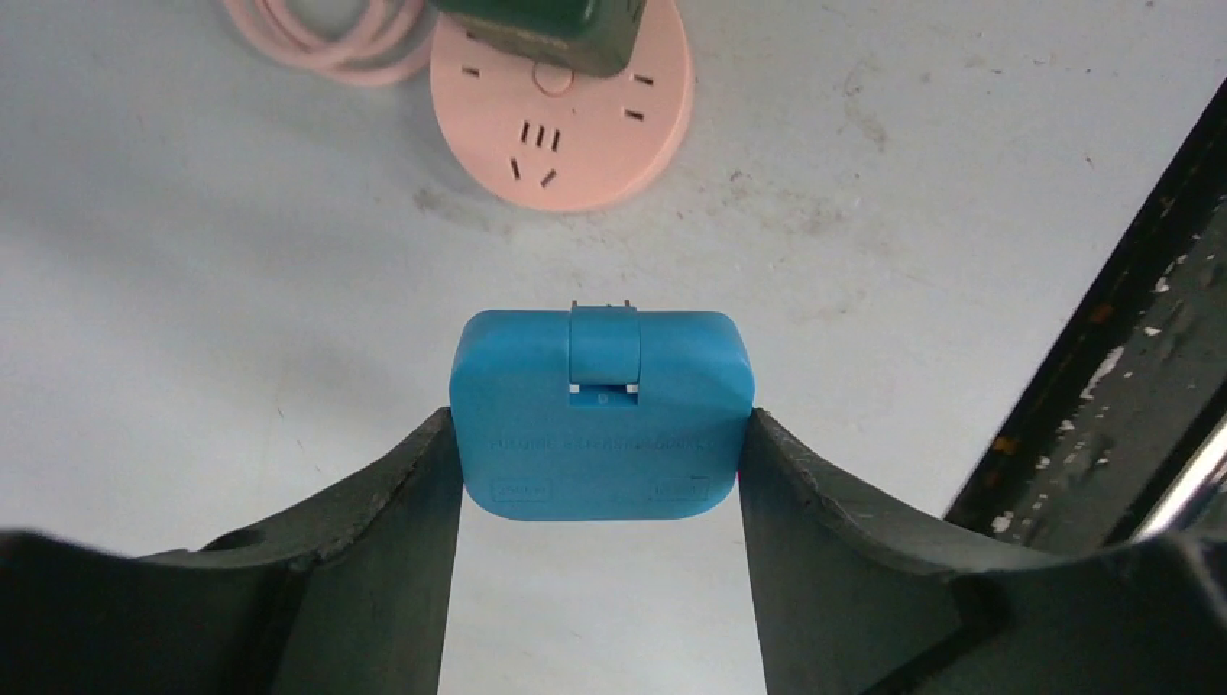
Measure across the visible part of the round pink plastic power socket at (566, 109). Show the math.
Real size ~ 9.9 cm
Edge pixels: (437, 120), (692, 100)
Size in pixels = sqrt((692 - 437)**2 + (120 - 100)**2) = 256 px
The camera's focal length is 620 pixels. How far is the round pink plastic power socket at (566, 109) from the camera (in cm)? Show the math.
Distance from the camera = focal length * real size / size in pixels = 620 * 9.9 / 256 = 24.0 cm
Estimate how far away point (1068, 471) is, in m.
0.255
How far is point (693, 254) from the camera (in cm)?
26.6
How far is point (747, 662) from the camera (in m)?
0.300
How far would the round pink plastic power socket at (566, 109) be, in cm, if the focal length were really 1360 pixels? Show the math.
Distance from the camera = focal length * real size / size in pixels = 1360 * 9.9 / 256 = 52.6 cm
